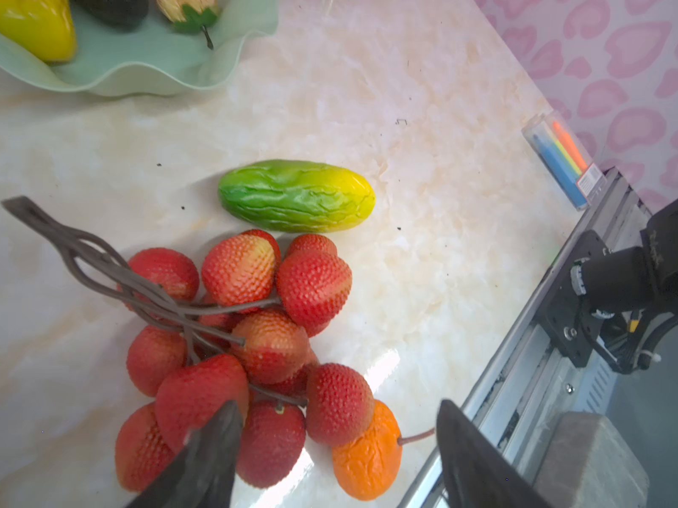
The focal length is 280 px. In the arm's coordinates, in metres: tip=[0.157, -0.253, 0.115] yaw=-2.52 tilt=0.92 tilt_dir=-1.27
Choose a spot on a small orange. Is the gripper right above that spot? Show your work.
Small orange: pixel (367, 457)
Where the gripper would land: (284, 403)
Gap right in the picture ≈ 0.047 m
Gap up in the picture ≈ -0.027 m
Picture right, in the arm's axes = (cos(yaw), sin(yaw)) = (cos(-2.52), sin(-2.52)) = (-0.813, -0.582)
Picture up, in the arm's axes = (-sin(yaw), cos(yaw)) = (0.582, -0.813)
Move = gap right × picture right + gap up × picture up = 0.047 × (-0.813, -0.582) + (-0.027) × (0.582, -0.813) = (-0.054, -0.005) m
Goal = tip + move = (0.157, -0.253) + (-0.054, -0.005) = (0.103, -0.258) m
Distance to move = √((-0.054)² + (-0.005)²) = 0.054 m
Lined up (within 0.02 m)? 0.054 ≥ 0.02, so no
